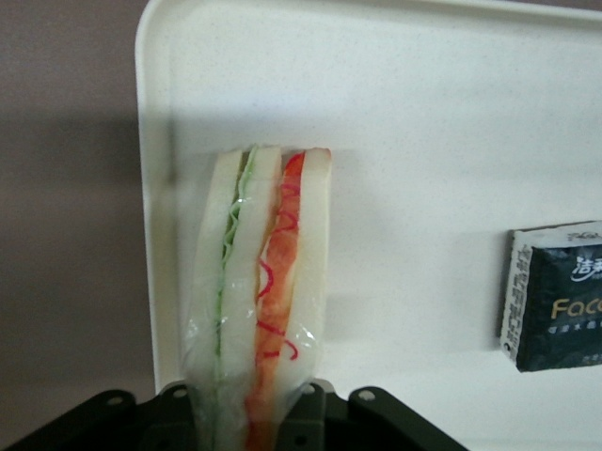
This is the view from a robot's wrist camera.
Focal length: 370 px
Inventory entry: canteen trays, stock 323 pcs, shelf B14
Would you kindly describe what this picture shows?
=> A black gripper is positioned at a clear-wrapped sandwich on a pale tray, with a dark printed packet off to the right.
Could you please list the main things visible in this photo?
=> Sandwich, tray, small packet, black gripper
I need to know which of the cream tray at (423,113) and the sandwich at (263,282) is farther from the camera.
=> The cream tray.
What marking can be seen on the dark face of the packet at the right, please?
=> Gold and white lettering
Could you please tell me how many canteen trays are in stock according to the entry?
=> 323 pcs
